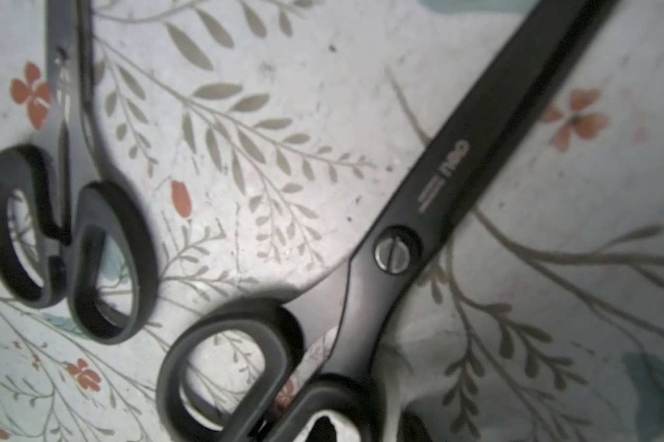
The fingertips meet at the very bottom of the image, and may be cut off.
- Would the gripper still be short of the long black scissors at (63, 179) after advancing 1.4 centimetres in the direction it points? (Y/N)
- Y
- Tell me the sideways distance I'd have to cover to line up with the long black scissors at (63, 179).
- Just about 0.093 metres to the left.
